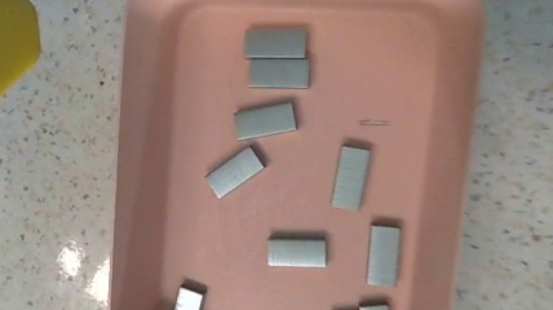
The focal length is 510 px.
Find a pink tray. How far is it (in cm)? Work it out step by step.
Location: (394, 43)
Edges: (117, 183), (461, 208)
Apparent size = sqrt((461 - 117)**2 + (208 - 183)**2) = 345 px
Physical size ~ 13.3 cm
Distance from the camera = focal length * physical size / apparent size = 510 * 13.3 / 345 = 19.7 cm
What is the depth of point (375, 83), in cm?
21.8
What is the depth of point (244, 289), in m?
0.240
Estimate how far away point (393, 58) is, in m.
0.215
